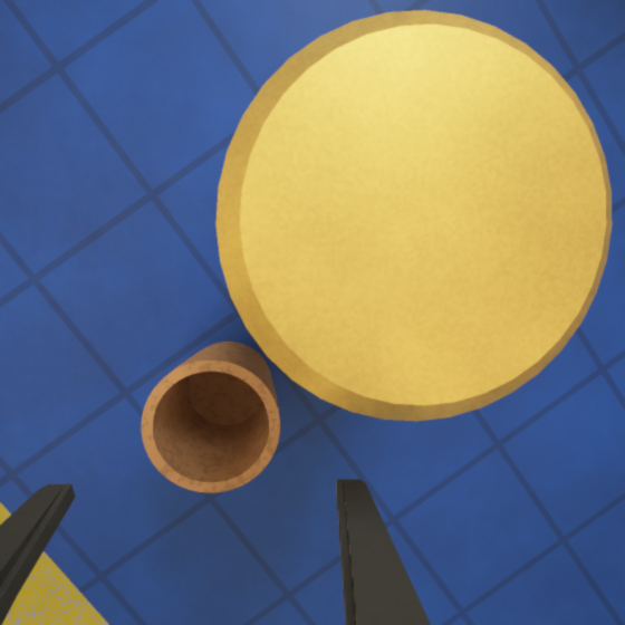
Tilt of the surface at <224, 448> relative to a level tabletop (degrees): 87
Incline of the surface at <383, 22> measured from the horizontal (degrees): 45
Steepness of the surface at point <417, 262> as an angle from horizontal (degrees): 0
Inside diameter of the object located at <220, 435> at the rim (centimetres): 4
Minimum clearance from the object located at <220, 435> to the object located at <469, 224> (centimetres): 2
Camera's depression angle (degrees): 82
